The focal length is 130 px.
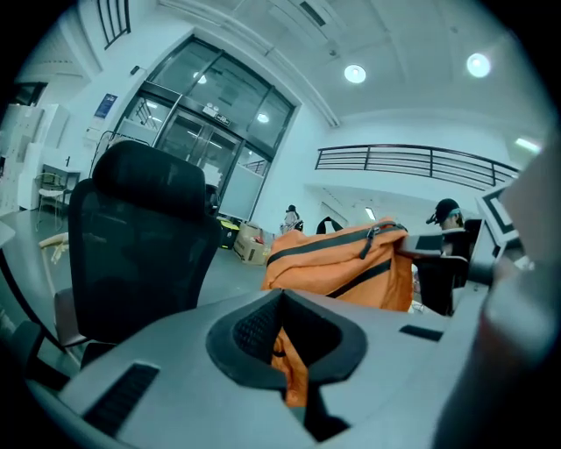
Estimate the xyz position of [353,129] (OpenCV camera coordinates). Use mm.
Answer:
(2269, -2913, 3225)

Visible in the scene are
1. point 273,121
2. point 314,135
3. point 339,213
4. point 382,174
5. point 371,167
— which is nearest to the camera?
point 382,174

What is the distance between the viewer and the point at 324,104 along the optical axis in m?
3.039

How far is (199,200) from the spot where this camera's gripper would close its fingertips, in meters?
0.360

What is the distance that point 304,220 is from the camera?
14.340 feet

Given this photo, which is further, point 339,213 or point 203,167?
point 339,213

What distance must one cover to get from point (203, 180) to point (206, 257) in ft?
0.821

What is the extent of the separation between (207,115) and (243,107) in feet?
3.252

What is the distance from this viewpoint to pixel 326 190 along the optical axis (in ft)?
14.721

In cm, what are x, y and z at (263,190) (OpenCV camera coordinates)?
(-40.9, -87.0, 333.2)

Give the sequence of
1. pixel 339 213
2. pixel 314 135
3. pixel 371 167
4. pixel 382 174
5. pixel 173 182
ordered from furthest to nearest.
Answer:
pixel 339 213 > pixel 314 135 > pixel 371 167 > pixel 382 174 > pixel 173 182

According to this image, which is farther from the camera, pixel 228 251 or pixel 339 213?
pixel 339 213

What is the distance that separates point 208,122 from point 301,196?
3116 millimetres

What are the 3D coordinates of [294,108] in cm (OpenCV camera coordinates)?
(47.9, -356.6, 328.1)

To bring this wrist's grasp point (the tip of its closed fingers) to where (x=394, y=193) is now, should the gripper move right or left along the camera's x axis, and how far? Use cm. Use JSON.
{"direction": "right", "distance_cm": 238.1}

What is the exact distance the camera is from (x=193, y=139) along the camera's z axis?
2.128 metres

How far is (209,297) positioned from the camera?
50.45 inches

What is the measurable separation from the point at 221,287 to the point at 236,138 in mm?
3018

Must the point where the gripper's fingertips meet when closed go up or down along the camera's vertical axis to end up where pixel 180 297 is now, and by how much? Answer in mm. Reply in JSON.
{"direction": "down", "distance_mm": 188}

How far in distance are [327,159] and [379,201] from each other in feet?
6.431

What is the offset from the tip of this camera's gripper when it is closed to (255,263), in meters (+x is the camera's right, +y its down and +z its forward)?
(-0.500, 0.754, 2.550)

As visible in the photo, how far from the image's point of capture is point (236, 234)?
295.1 cm

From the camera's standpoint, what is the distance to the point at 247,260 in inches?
99.96

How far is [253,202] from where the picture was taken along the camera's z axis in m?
3.448

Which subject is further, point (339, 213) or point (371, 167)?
point (339, 213)

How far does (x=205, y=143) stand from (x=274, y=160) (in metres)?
1.734

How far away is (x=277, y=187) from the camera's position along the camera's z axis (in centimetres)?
335.2
